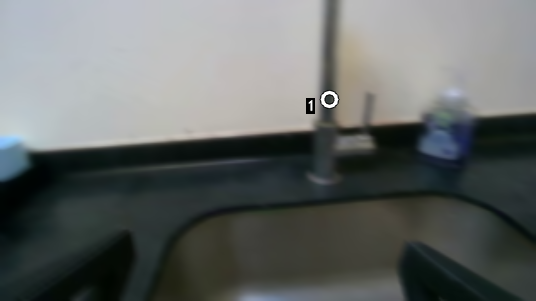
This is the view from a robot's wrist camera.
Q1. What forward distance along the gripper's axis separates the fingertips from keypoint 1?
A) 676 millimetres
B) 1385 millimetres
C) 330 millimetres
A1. C)

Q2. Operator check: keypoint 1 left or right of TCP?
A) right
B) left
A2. A)

